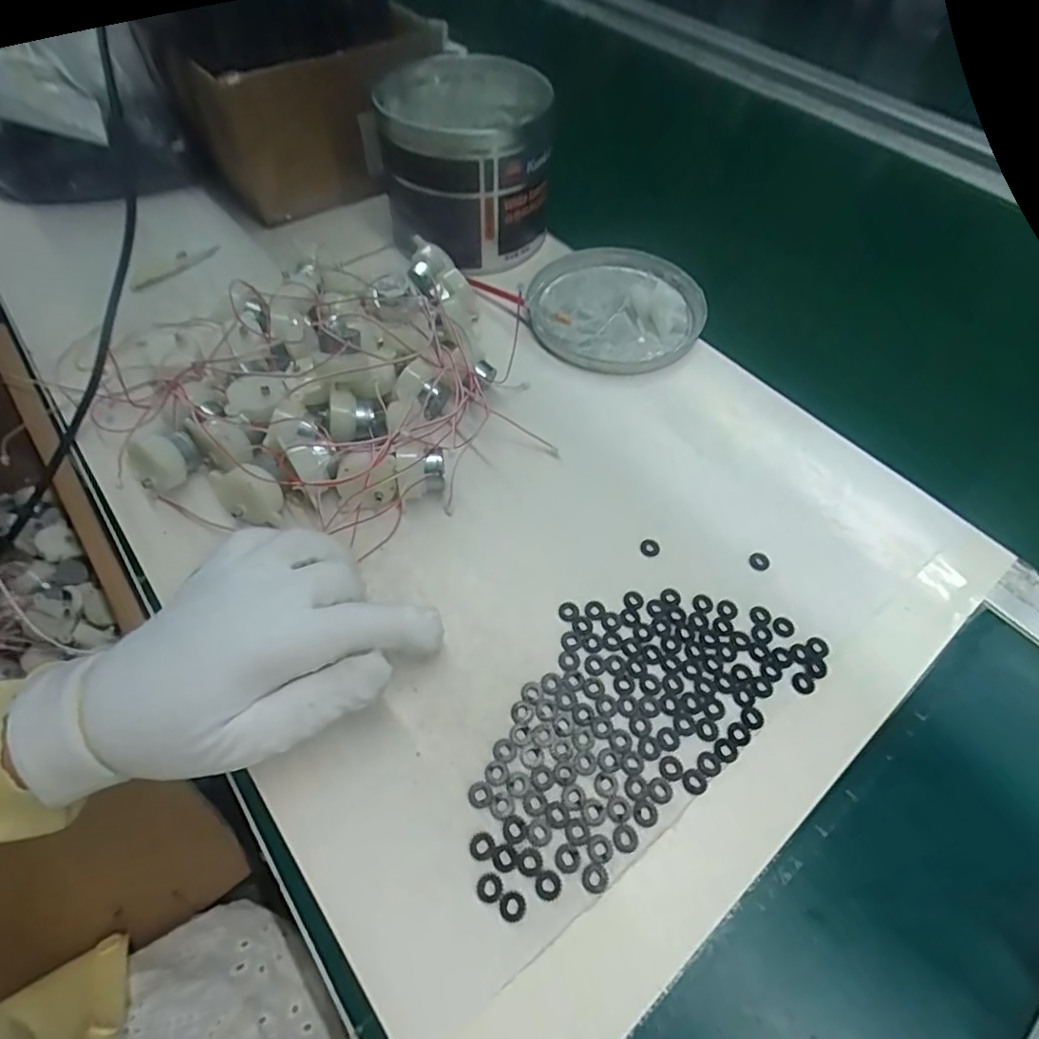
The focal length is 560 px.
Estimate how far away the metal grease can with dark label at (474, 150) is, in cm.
45.8
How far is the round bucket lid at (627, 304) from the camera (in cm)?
42.9
